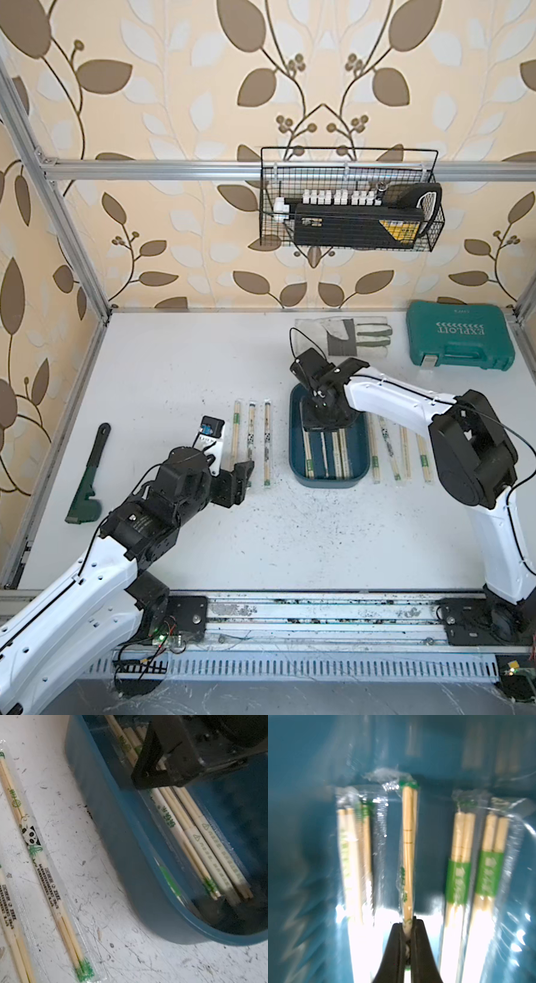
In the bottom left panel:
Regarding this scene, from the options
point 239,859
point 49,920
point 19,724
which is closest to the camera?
point 49,920

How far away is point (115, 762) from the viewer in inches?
12.51

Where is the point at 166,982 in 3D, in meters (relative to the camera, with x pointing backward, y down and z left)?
(-0.246, 0.094, -0.021)

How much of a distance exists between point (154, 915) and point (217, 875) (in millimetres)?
94

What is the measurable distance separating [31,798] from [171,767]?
124 mm

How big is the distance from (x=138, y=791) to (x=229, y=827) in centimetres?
9.4

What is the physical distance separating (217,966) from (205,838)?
0.11 meters

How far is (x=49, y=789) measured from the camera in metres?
0.27

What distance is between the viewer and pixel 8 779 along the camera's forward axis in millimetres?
252

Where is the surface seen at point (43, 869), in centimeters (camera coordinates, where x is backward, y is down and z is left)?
(-23.3, 1.6, 7.4)

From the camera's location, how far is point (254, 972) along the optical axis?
0.28 metres

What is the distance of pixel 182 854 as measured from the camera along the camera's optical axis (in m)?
0.30

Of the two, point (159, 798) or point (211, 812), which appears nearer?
point (159, 798)

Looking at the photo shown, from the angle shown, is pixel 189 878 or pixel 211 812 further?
pixel 211 812

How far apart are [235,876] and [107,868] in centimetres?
12.0

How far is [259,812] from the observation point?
31.9 cm

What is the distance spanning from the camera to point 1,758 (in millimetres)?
258

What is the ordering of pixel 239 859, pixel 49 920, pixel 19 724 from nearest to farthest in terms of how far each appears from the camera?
1. pixel 49 920
2. pixel 19 724
3. pixel 239 859

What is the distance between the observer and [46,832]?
0.25m

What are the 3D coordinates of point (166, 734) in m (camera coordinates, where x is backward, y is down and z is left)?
(-0.215, -0.073, -0.019)

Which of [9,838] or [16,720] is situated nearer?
[9,838]

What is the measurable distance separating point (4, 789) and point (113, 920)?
0.14 meters

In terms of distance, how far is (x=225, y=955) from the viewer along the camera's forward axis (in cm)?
28.0
